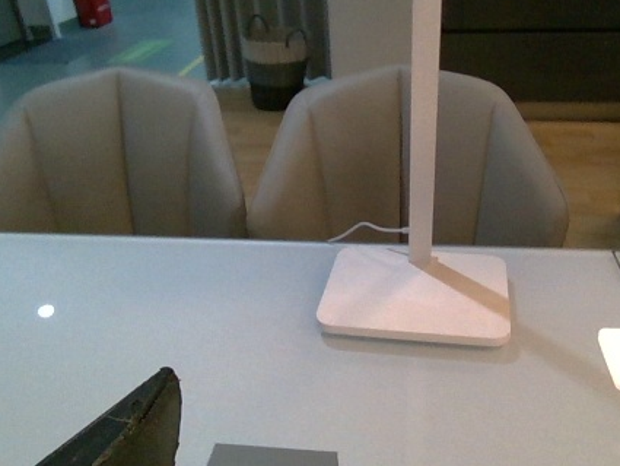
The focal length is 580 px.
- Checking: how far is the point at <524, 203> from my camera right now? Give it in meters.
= 0.851
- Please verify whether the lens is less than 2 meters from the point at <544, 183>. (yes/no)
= yes
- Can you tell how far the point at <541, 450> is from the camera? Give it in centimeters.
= 48.4
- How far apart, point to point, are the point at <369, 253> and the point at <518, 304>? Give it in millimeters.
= 199
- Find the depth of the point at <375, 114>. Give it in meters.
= 0.924
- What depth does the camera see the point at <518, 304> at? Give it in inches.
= 26.7
